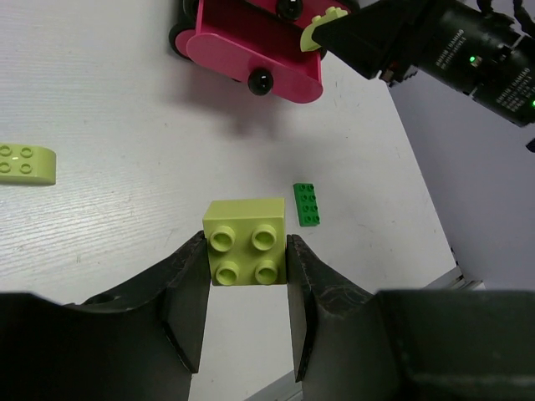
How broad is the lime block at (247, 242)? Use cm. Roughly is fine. 3 centimeters
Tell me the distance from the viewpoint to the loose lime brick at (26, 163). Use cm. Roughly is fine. 30 centimeters
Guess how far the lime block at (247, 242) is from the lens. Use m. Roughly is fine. 0.13 meters
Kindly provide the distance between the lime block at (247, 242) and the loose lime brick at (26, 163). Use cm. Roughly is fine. 28 centimeters
